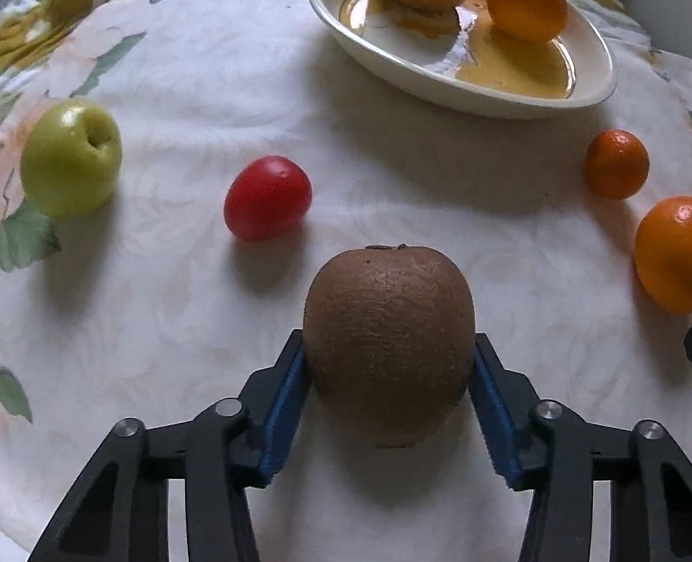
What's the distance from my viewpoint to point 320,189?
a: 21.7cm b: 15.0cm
b: 15.0cm
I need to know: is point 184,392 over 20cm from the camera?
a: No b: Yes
a: No
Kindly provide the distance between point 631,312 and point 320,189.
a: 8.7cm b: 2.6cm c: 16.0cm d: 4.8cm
c: 16.0cm
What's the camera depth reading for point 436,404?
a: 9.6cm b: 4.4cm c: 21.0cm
a: 9.6cm
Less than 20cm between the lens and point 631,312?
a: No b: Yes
b: Yes
